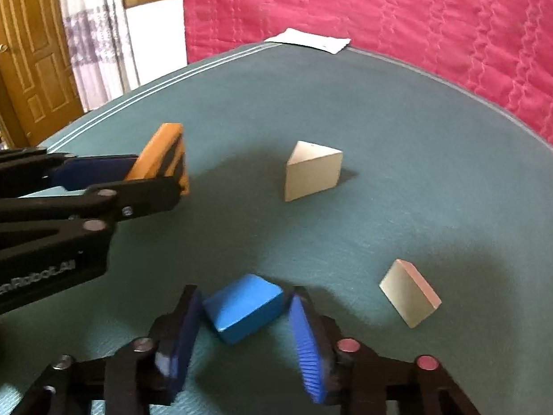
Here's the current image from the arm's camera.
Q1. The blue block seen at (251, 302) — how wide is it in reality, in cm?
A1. It measures about 3.1 centimeters.

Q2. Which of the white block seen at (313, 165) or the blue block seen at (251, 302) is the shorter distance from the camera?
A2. The blue block is in front.

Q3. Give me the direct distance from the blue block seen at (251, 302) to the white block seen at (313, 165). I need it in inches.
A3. Around 3.5 inches.

